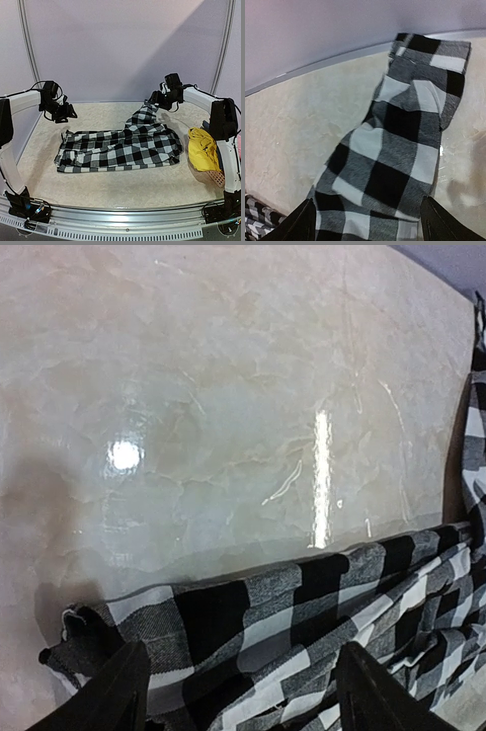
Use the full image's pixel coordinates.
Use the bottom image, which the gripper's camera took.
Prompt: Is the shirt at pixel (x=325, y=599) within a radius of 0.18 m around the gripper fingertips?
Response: Yes

